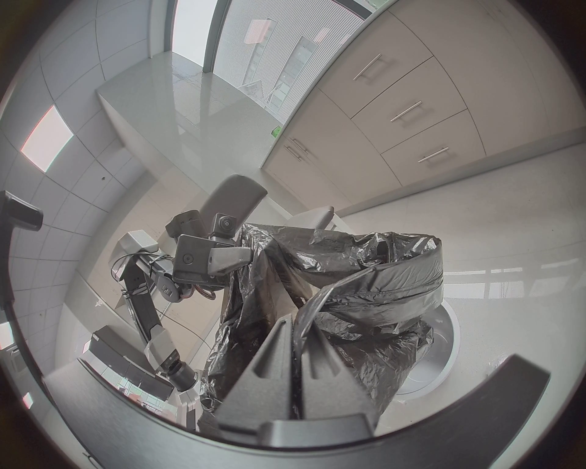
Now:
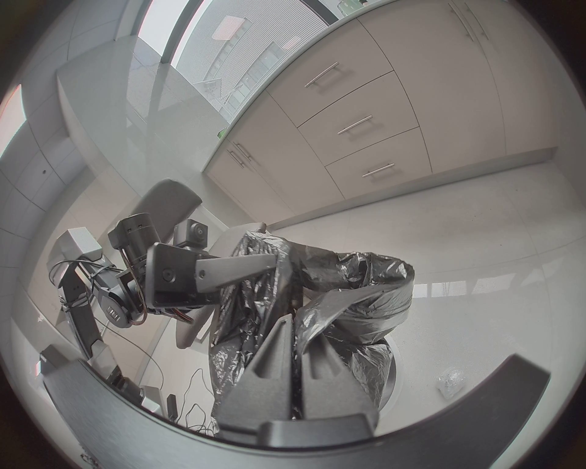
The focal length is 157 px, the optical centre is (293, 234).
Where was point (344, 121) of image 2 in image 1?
[395, 109]
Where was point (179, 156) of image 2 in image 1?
[238, 155]
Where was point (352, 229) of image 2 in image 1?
[410, 216]
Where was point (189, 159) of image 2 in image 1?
[247, 157]
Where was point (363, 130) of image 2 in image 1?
[414, 116]
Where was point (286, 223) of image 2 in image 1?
[345, 212]
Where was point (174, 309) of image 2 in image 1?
moved
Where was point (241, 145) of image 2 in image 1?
[297, 140]
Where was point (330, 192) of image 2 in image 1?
[386, 180]
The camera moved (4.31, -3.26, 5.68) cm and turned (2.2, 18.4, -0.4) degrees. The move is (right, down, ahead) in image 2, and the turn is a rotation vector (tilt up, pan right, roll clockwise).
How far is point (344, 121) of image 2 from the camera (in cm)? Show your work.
In image 1: (395, 109)
Lens distortion: too large to triangulate
Depth by eye ≈ 52.3 cm
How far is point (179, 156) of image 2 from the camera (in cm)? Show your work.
In image 1: (238, 155)
Lens distortion: too large to triangulate
Depth by eye ≈ 92.2 cm
